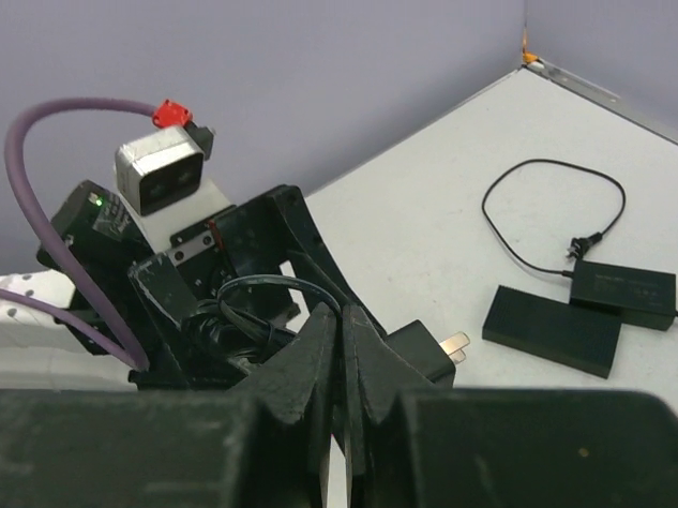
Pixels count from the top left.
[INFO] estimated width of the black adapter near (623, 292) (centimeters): 5.9
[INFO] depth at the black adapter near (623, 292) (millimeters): 520
